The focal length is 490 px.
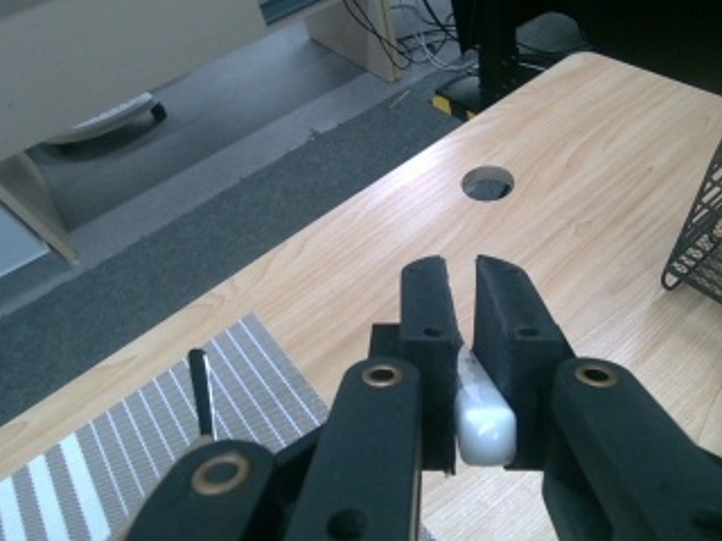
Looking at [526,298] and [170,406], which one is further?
[170,406]

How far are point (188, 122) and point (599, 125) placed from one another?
5.349 ft

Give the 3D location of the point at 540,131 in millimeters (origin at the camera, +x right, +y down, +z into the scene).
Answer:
(184, -143, 486)

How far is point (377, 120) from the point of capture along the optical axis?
5.239 feet

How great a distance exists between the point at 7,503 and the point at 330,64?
1808mm

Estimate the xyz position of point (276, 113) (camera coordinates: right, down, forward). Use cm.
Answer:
(-28.9, -54.6, 173.8)

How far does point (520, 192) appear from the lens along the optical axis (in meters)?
0.437

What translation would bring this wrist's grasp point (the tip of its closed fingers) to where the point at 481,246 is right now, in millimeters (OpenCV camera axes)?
(82, -28, 295)

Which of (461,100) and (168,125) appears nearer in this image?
(461,100)

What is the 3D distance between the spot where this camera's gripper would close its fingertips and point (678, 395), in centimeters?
26.9

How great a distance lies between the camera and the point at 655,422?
2.27 inches

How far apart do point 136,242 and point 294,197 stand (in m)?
0.461

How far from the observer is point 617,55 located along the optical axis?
1.351 meters

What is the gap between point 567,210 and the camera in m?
0.411

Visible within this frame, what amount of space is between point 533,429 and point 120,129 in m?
2.073

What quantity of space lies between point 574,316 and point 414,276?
0.951 ft

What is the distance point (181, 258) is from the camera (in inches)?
53.82

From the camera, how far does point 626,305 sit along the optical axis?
0.343 metres

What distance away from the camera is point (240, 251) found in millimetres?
1336

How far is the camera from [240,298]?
42.8cm

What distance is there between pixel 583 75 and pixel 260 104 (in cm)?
144.8

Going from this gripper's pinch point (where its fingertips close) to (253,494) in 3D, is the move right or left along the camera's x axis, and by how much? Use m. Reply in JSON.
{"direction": "left", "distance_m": 0.033}

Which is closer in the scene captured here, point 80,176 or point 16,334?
point 16,334

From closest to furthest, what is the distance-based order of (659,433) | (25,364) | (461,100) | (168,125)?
1. (659,433)
2. (25,364)
3. (461,100)
4. (168,125)

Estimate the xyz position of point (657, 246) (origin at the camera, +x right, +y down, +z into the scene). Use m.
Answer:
(0.237, -0.019, 0.368)

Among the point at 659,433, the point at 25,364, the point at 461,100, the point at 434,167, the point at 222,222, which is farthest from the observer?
the point at 461,100

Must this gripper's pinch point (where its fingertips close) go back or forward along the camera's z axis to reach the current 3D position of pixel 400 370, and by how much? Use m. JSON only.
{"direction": "back", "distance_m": 0.039}
